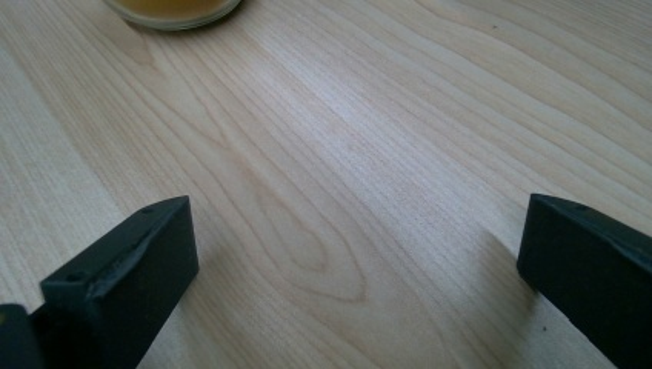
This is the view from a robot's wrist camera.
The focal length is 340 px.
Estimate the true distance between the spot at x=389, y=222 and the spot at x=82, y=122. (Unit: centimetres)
10 cm

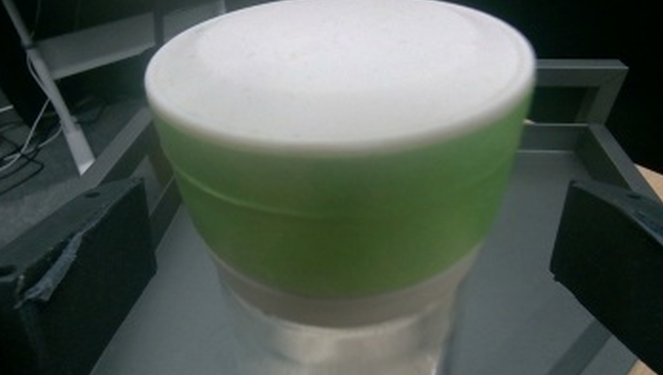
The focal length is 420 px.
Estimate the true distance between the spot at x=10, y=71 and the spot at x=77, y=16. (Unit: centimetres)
32 cm

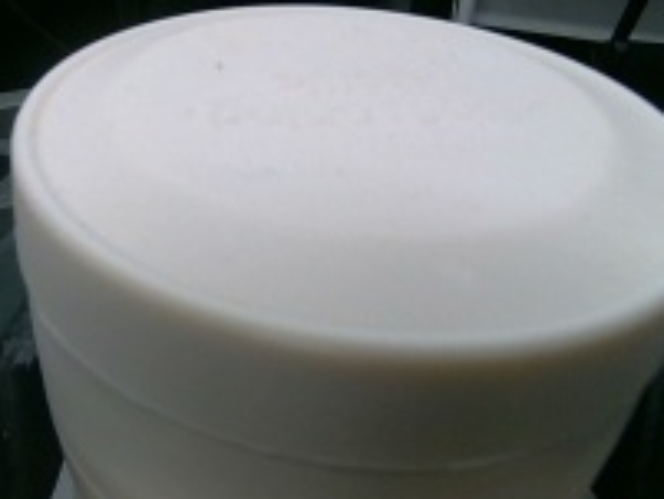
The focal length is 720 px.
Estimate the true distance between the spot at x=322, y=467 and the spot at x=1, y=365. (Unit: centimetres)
3 cm

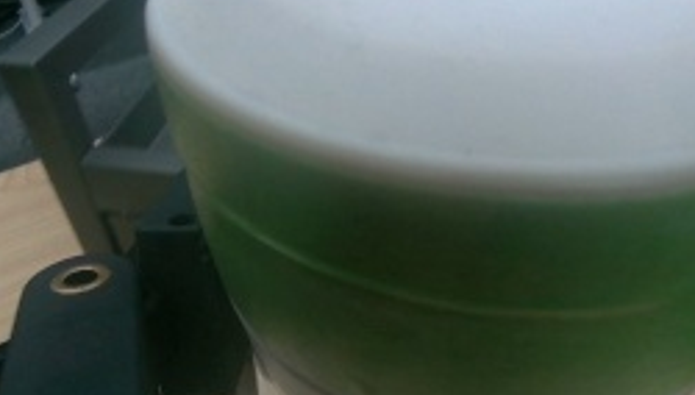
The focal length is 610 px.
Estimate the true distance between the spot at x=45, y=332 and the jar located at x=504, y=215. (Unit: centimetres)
5 cm

